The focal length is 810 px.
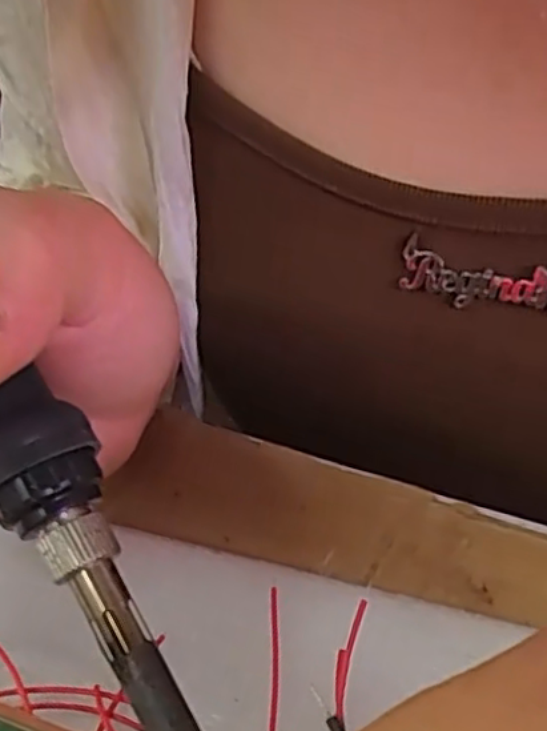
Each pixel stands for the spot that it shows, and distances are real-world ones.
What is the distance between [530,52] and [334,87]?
0.047 meters

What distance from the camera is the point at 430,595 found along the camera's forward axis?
192mm

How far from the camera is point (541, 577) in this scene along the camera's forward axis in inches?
7.63

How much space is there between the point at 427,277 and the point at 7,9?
0.510 ft

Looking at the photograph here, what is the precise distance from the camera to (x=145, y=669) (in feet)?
0.405

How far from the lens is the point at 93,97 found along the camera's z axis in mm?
254

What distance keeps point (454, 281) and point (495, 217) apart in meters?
0.017

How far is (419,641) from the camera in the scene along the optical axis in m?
0.170

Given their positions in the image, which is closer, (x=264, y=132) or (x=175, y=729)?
(x=175, y=729)

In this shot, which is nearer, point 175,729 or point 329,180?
point 175,729

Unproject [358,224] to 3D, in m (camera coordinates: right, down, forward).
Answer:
(0.022, -0.035, 0.226)

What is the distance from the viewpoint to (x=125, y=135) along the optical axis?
262 millimetres

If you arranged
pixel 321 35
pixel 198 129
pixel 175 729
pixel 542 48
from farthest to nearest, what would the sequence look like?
pixel 198 129, pixel 321 35, pixel 542 48, pixel 175 729

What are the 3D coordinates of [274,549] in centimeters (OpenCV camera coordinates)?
(0.0, 4.8, 20.5)

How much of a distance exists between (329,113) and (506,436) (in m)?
0.094

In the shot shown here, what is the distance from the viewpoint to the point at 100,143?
26.2cm

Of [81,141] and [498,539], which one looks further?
[81,141]

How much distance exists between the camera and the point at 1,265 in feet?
0.403

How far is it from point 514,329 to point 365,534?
0.063m

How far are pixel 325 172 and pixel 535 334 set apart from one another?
0.228ft

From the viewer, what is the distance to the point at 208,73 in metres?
0.236

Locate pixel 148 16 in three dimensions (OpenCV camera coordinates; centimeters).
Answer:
(-3.4, -9.0, 23.3)

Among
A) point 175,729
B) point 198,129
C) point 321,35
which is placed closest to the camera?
point 175,729
